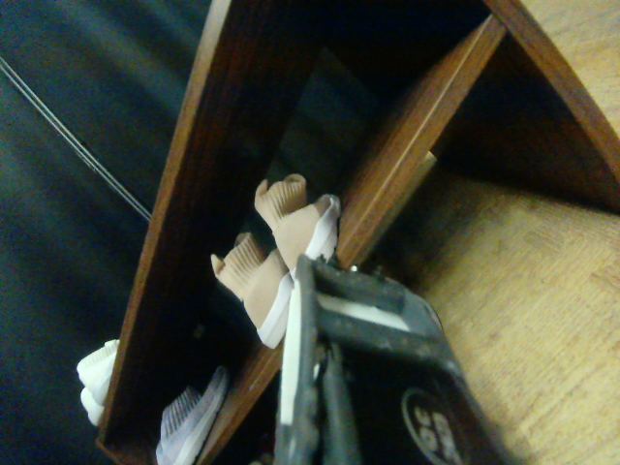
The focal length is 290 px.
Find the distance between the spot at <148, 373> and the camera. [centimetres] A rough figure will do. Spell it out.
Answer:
thirty-four centimetres
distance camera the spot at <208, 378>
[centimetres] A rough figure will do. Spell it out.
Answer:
thirty-seven centimetres
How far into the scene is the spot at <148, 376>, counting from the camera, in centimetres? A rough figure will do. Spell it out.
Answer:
thirty-four centimetres
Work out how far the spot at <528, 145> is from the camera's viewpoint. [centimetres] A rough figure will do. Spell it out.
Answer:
eighteen centimetres
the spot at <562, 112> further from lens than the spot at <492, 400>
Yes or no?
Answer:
no
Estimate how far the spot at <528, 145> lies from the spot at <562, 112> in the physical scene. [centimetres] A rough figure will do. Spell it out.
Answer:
five centimetres
